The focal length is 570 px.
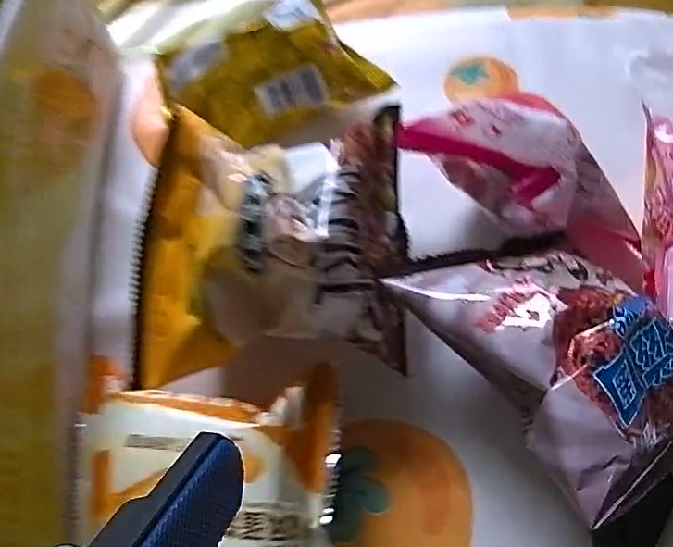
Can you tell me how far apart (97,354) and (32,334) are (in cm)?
5.5

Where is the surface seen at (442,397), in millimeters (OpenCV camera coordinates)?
(49, 59, 262)

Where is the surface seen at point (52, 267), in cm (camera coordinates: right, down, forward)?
(-14.2, -0.3, 25.6)

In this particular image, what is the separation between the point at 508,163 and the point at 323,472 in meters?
0.153

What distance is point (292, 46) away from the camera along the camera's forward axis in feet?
0.947

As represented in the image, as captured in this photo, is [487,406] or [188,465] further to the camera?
[487,406]

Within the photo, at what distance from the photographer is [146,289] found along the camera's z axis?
23.6 centimetres

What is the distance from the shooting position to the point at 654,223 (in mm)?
248

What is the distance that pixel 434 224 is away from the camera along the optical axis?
11.86 inches

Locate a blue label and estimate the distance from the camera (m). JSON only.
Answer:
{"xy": [623, 380], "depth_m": 0.187}

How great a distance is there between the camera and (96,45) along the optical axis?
30.6 cm

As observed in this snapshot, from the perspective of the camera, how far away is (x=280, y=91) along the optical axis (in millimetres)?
292

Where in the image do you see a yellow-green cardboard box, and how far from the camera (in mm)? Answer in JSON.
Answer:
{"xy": [12, 269], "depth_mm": 217}

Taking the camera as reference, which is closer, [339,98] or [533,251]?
[533,251]

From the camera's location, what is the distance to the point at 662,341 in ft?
0.638

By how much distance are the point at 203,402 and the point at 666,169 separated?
0.779ft

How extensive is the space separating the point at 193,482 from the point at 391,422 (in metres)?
0.169

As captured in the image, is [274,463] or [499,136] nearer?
[274,463]

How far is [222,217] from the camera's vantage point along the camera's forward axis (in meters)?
0.217
